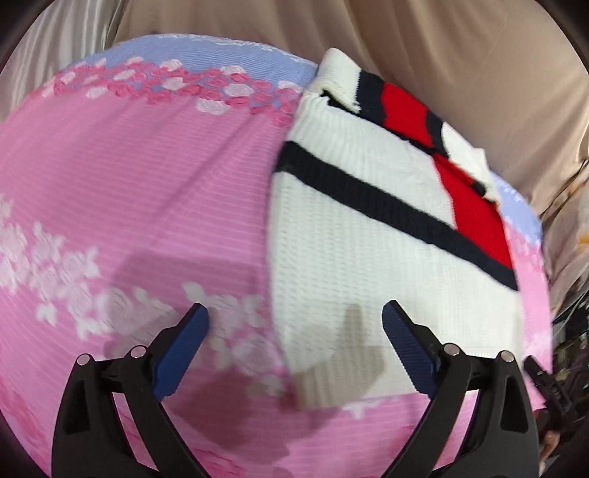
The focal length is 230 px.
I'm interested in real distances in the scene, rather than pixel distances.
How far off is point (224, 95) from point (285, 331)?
0.24 metres

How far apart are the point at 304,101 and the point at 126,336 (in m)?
0.29

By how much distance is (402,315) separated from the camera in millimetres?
96

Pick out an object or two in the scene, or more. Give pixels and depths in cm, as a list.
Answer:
- knitted sweater [353,235]: 16.4 cm

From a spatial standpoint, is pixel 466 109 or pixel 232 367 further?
pixel 466 109

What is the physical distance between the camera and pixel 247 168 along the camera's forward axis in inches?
6.53

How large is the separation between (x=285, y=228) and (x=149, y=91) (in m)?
0.24

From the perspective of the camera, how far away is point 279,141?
0.636ft

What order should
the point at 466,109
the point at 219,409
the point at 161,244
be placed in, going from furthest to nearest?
the point at 466,109, the point at 161,244, the point at 219,409

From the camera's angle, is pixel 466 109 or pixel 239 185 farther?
pixel 466 109

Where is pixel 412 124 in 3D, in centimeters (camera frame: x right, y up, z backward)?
(20.4, 19.9, -31.1)

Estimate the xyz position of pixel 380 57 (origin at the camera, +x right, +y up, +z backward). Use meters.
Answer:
(0.193, 0.404, -0.349)

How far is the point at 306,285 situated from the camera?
134mm

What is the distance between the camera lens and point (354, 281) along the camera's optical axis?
14.6cm

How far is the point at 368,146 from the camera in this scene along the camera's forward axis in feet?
0.78

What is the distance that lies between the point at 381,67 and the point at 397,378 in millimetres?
562

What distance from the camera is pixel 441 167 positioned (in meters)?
0.30

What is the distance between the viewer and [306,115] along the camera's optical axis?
221 millimetres
